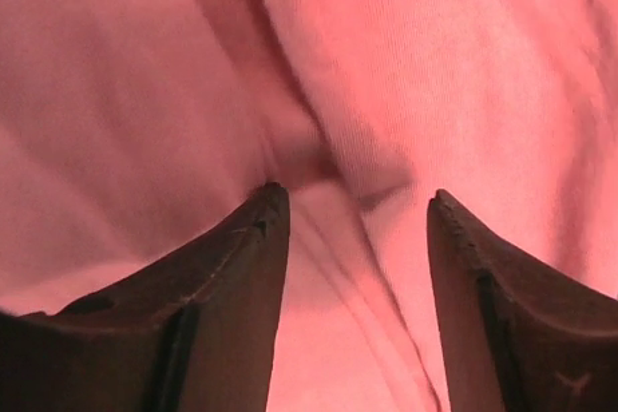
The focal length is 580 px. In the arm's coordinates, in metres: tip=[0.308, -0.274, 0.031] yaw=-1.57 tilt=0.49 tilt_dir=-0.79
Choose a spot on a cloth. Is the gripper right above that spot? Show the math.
Cloth: at (163, 3)
Spot straight below the gripper: (350, 190)
Error right in the image ≈ -0.038 m
Error up in the image ≈ 0.054 m
Image right, in the arm's axes = (cos(yaw), sin(yaw)) = (cos(-1.57), sin(-1.57)) = (0.001, -1.000)
Image up, in the arm's axes = (-sin(yaw), cos(yaw)) = (1.000, 0.001)
Move = error right × image right + error up × image up = -0.038 × (0.001, -1.000) + 0.054 × (1.000, 0.001) = (0.054, 0.038) m
New position = tip + move = (0.308, -0.274) + (0.054, 0.038) = (0.362, -0.236) m
Length of the move = √(0.054² + 0.038²) = 0.066 m
Lined up (within 0.02 m)? 0.066 ≥ 0.02, so no
